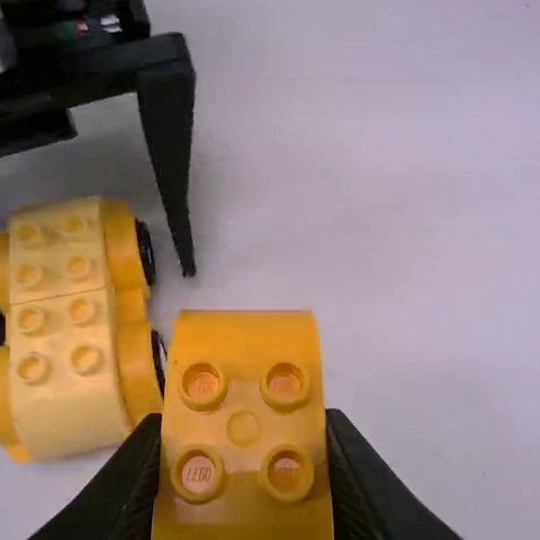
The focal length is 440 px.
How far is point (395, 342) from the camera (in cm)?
18.6
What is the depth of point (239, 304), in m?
0.19
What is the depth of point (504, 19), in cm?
27.7
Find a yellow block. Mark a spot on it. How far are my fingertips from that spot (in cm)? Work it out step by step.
Where the fingertips would meet: at (249, 437), depth ≈ 9.5 cm
Yellow block: at (243, 456), depth ≈ 8.0 cm
Ahead = object depth - fingertip depth = 8.0 - 9.5 = -1.5 cm
Right of the fingertips ≈ -0.1 cm
Down from the fingertips ≈ -0.2 cm
Distance = √(ahead² + right² + down²) = √((-1.5)² + (-0.1)² + (-0.2)²) = 1.5 cm
